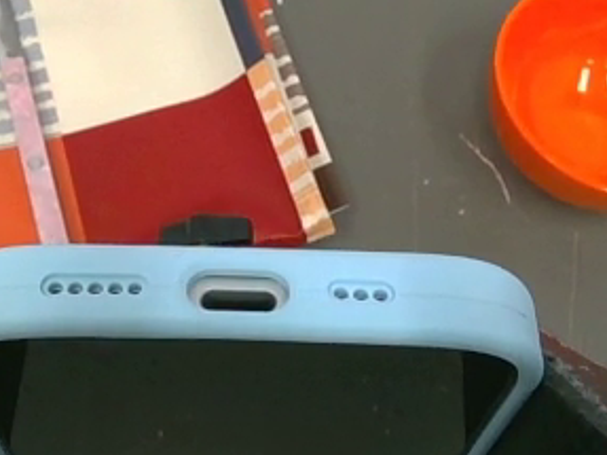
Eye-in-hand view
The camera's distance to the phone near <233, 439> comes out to 0.118 m.
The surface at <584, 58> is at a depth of 0.386 m.
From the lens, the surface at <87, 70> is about 0.387 m away.
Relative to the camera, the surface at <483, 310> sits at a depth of 0.098 m.
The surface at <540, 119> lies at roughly 0.377 m from the camera.
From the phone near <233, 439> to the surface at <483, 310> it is 0.042 m.
